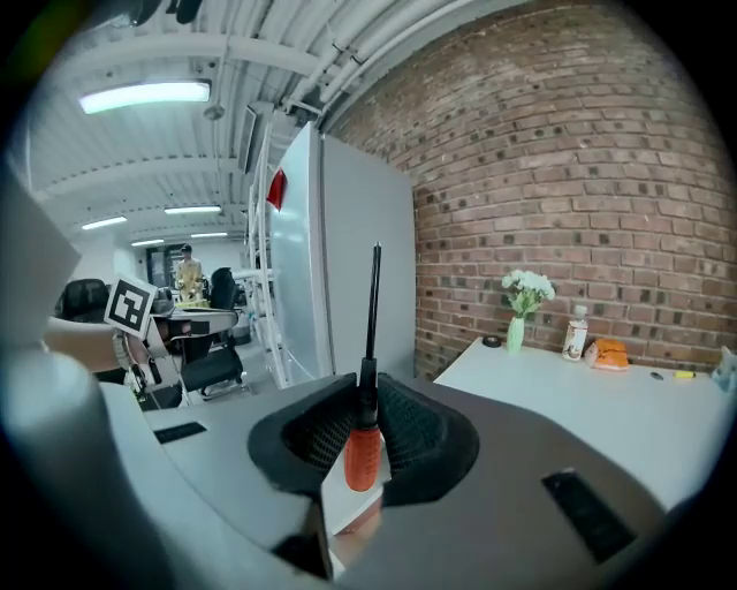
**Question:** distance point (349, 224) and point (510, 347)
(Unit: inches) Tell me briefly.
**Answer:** I get 27.6 inches.

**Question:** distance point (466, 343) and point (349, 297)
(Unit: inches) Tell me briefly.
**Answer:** I get 23.2 inches.

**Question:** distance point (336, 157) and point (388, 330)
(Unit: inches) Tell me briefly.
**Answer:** I get 26.4 inches.

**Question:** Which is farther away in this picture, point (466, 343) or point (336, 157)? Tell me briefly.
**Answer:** The farther one is point (466, 343).

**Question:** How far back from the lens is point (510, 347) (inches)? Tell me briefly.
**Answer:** Close to 19.5 inches.

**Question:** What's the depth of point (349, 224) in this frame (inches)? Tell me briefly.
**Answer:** Roughly 21.2 inches from the viewpoint.

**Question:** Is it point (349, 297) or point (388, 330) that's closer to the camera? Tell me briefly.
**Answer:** That would be point (349, 297).

